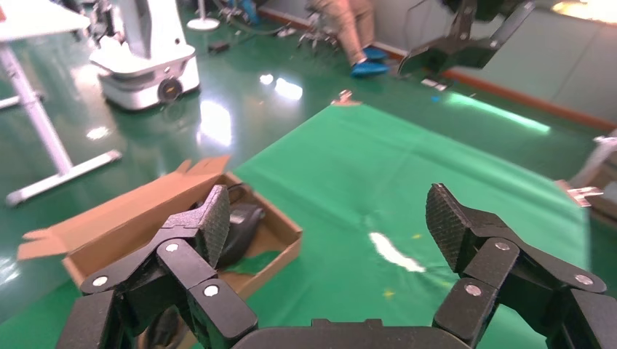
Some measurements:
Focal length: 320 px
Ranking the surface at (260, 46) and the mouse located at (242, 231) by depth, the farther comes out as the surface at (260, 46).
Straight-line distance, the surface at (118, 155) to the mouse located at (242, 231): 1.67m.
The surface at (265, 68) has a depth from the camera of 2.88m.
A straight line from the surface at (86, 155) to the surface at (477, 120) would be 2.67m long.
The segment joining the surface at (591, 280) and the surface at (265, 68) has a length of 3.01m.
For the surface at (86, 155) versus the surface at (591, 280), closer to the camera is the surface at (591, 280).
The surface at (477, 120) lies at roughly 2.44m from the camera.
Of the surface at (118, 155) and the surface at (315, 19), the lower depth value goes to the surface at (118, 155).
